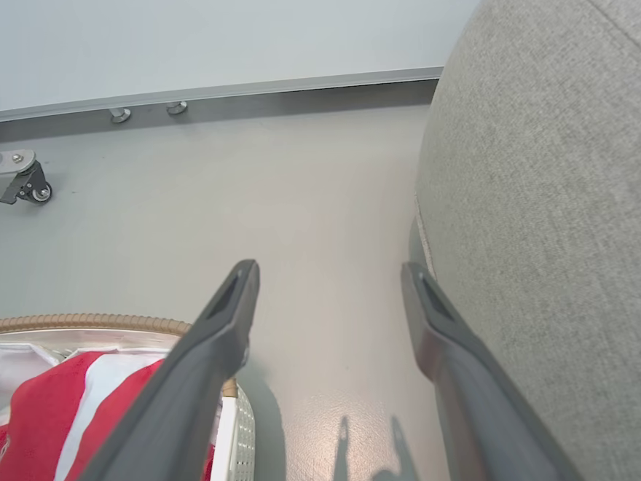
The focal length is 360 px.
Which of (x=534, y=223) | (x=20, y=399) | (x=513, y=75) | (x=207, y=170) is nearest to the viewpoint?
(x=534, y=223)

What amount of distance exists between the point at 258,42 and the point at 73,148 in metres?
0.402

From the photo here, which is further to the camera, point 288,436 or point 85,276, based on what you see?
point 85,276

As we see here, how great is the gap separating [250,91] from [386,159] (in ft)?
0.792

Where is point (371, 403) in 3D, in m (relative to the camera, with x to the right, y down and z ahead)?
(0.052, 0.169, 0.369)

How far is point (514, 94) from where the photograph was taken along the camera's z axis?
0.177 metres

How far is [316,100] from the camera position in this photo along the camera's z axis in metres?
0.642

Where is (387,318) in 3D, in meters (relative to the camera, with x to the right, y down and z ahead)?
(0.077, 0.090, 0.415)

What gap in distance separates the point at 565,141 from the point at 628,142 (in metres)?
0.024

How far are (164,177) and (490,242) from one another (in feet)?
1.721

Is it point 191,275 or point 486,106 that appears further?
point 191,275

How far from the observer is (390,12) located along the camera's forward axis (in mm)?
471

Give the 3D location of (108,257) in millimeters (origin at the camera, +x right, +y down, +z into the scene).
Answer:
(-302, 25, 499)

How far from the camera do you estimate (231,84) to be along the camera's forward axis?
0.556 m

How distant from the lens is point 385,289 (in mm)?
434

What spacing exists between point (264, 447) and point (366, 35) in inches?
20.76

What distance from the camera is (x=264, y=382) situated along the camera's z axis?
15.34 inches

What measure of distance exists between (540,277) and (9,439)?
0.361m

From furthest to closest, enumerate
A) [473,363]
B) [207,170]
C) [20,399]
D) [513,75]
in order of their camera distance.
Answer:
1. [207,170]
2. [20,399]
3. [513,75]
4. [473,363]

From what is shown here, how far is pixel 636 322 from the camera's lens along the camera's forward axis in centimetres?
11.2

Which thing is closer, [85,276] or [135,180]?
[85,276]

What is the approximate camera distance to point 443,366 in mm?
76

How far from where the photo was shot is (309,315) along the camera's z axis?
16.77 inches
